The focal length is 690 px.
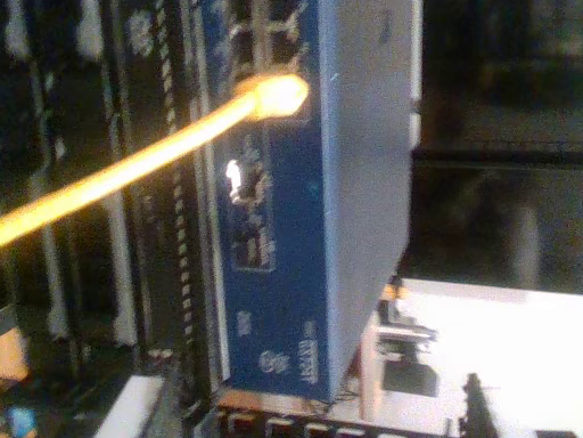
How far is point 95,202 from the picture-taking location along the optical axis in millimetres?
265

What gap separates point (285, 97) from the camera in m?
0.24

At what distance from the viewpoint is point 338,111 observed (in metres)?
0.26

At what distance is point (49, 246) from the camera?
0.915ft

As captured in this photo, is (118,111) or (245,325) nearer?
(118,111)

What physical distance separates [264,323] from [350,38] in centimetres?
11.7

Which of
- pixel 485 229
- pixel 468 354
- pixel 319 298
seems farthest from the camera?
pixel 468 354

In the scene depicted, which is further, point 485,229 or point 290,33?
point 485,229

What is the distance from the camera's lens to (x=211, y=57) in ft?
0.81

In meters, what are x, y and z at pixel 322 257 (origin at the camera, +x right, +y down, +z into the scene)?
(0.012, 0.014, 0.262)

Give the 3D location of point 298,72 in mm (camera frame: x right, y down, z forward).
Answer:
(3, -51, 241)

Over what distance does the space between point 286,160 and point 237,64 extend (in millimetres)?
37

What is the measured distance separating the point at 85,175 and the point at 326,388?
0.409ft

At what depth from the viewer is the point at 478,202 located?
1597mm

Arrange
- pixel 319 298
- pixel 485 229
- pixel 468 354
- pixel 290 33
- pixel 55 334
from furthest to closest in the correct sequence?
pixel 468 354 > pixel 485 229 > pixel 55 334 > pixel 319 298 > pixel 290 33

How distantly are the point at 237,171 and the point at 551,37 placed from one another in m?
1.26

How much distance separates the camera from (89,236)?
270 mm

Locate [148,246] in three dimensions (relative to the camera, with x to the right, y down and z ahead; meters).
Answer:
(-0.054, 0.011, 0.266)

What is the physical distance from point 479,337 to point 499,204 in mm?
1000

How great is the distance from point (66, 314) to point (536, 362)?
243.7 cm

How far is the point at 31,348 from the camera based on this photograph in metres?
0.30

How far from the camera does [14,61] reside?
0.848 ft

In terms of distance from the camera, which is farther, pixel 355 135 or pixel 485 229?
pixel 485 229
